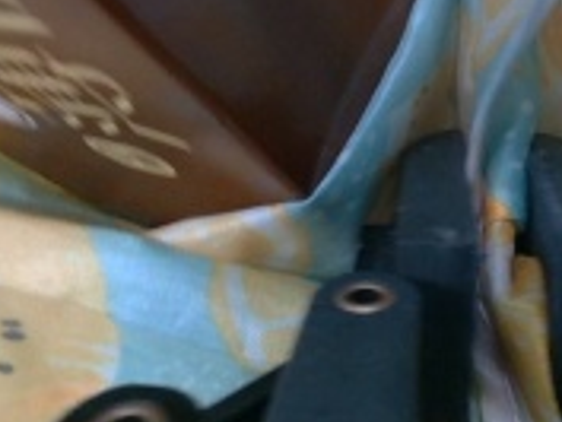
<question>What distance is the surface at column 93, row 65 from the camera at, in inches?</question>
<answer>2.8 in.</answer>
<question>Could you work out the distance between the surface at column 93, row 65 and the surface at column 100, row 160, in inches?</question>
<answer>1.2 in.</answer>
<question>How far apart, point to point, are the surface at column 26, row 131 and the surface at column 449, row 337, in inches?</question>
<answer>2.5 in.</answer>
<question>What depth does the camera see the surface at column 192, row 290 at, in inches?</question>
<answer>4.0 in.</answer>
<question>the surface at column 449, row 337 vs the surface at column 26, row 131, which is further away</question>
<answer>The surface at column 26, row 131.</answer>
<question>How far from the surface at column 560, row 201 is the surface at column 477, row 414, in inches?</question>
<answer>1.1 in.</answer>
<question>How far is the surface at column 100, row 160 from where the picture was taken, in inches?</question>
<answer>3.9 in.</answer>
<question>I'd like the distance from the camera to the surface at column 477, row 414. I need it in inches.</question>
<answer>3.2 in.</answer>
